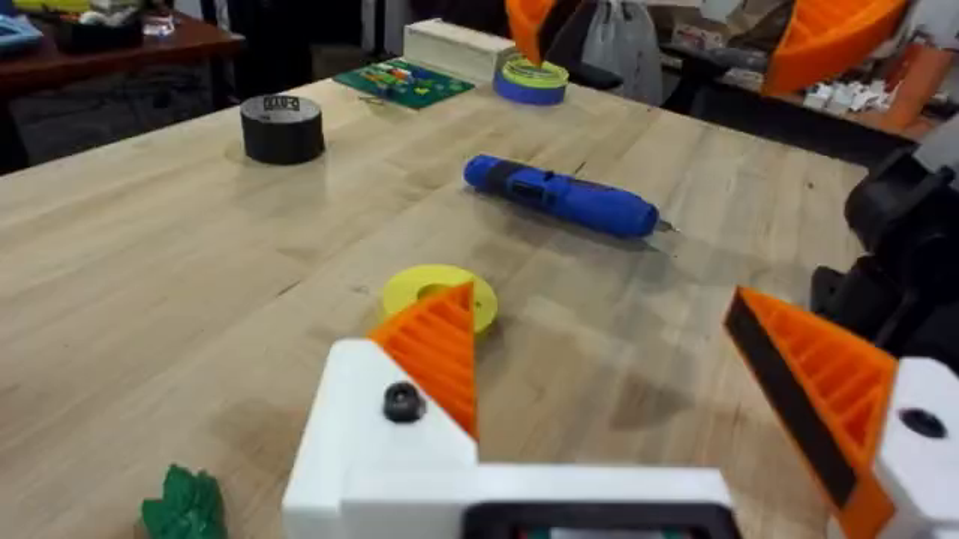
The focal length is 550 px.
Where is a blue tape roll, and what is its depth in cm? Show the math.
Pixel: (531, 96)
Endpoints: (493, 83), (562, 98)
Size in pixels = sqrt((562 - 493)**2 + (98 - 83)**2) = 71 px
True size ~ 11.4 cm
Depth = focal length * true size / size in pixels = 550 * 11.4 / 71 = 88.3 cm
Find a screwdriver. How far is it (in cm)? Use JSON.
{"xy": [604, 208], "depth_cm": 54.2}
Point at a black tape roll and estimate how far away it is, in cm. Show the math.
Pixel: (285, 141)
Endpoints: (243, 130), (321, 130)
Size in pixels = 321 - 243 = 78 px
True size ~ 8.0 cm
Depth = focal length * true size / size in pixels = 550 * 8.0 / 78 = 56.4 cm
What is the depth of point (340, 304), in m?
0.425
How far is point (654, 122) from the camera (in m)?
0.877
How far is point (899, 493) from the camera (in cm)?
15.0
